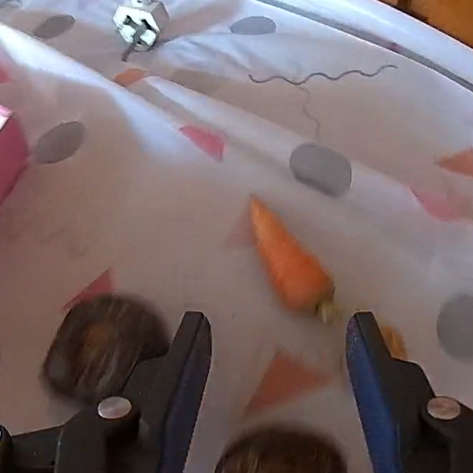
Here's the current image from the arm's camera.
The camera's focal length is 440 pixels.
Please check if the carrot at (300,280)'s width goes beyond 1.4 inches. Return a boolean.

false

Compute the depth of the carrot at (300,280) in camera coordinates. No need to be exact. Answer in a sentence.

The carrot at (300,280) lies at roughly 7 inches from the camera.

